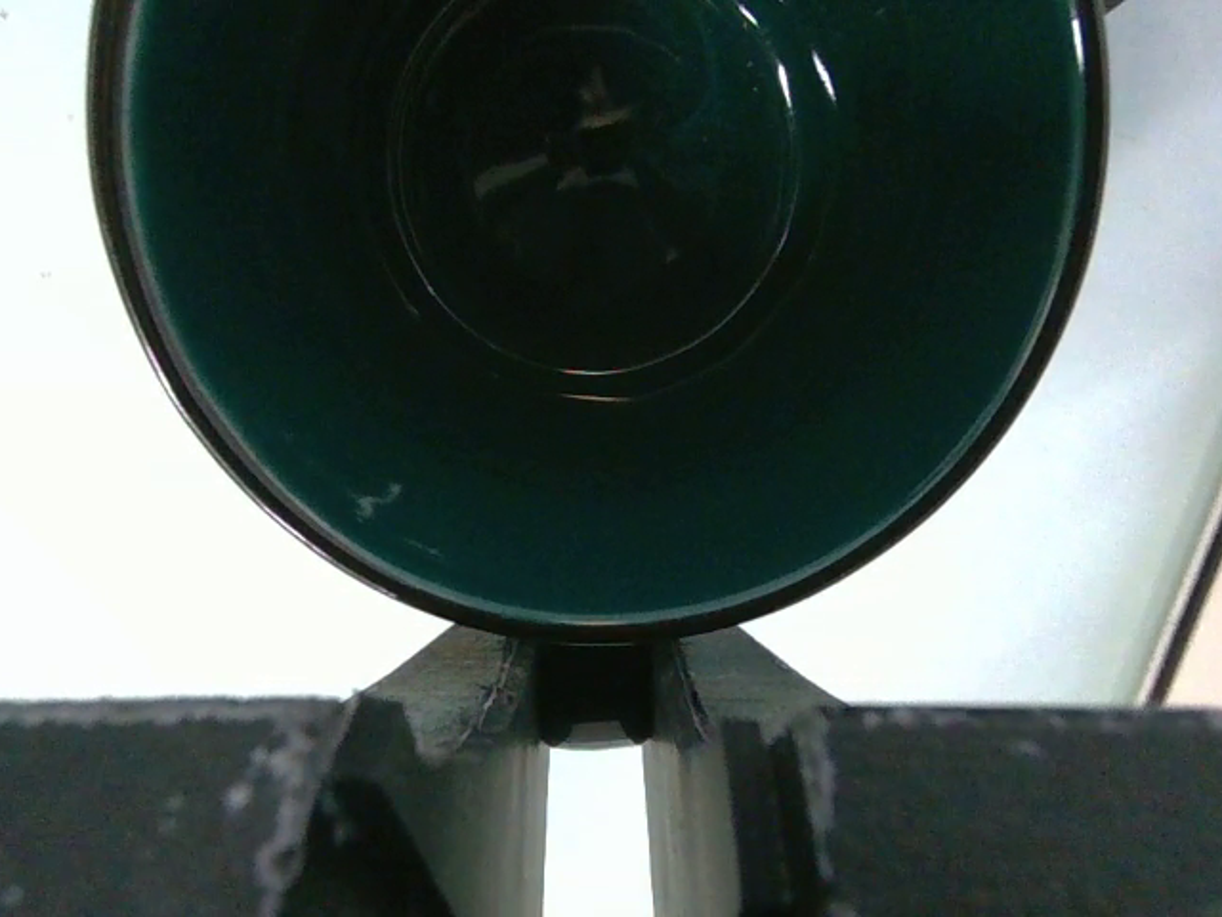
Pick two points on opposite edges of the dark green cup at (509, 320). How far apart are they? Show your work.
Physical size ≈ 9.9 cm
Edge pixels: (136, 320), (1062, 320)
Apparent size = 1062 - 136 = 926 px
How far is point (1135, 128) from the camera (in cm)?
21.7
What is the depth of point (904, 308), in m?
0.117
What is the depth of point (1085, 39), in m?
0.085
